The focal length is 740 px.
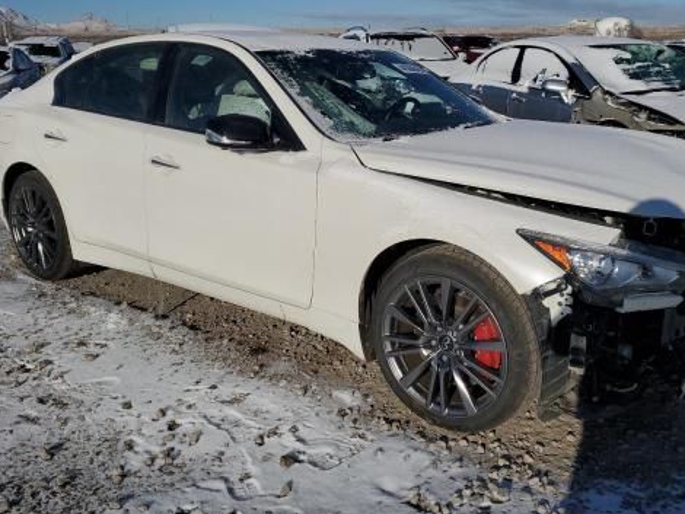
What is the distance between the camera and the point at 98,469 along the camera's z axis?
3.06 meters

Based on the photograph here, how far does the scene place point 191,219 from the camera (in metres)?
3.94

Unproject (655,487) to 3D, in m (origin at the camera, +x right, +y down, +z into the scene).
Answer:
(1.20, 0.88, 2.83)

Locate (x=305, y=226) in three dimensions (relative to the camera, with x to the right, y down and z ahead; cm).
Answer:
(-17, -14, 347)

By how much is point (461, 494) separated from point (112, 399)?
1746mm

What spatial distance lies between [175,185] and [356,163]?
1.15 meters

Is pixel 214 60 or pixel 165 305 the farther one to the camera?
pixel 165 305

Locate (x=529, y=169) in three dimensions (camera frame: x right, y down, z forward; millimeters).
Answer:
(785, -367, 3065)

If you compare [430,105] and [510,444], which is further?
[430,105]

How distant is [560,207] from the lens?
9.57 feet

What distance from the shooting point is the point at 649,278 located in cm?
280

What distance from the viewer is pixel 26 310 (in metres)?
4.73

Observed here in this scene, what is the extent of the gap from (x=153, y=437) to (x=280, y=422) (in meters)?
0.55

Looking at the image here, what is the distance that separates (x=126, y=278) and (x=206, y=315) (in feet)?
3.20

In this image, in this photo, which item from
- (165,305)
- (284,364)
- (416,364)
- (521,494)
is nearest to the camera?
(521,494)

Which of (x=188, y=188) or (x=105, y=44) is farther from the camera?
(x=105, y=44)

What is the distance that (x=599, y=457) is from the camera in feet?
9.98

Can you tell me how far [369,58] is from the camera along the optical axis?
14.1 ft

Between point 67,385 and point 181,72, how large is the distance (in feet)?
5.84

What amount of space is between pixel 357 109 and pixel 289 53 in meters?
0.55

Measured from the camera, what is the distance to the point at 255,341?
14.0ft

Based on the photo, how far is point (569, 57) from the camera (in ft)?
25.5

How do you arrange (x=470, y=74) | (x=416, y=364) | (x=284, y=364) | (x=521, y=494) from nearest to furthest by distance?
1. (x=521, y=494)
2. (x=416, y=364)
3. (x=284, y=364)
4. (x=470, y=74)
